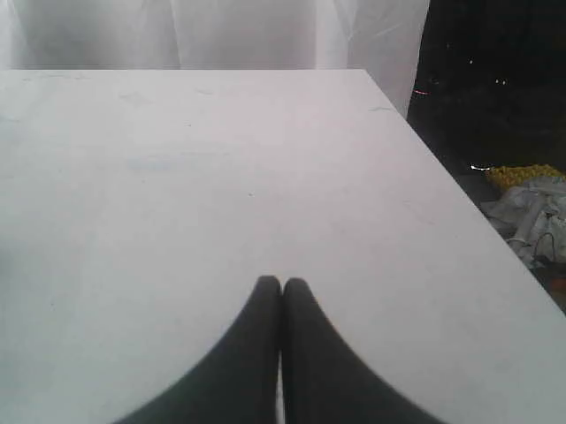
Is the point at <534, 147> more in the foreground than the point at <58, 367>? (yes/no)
no
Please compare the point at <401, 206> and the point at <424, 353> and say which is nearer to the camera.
the point at <424, 353>
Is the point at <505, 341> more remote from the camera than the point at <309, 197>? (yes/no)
no
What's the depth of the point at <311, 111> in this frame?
59.7 cm
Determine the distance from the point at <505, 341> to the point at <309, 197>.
20.4 cm
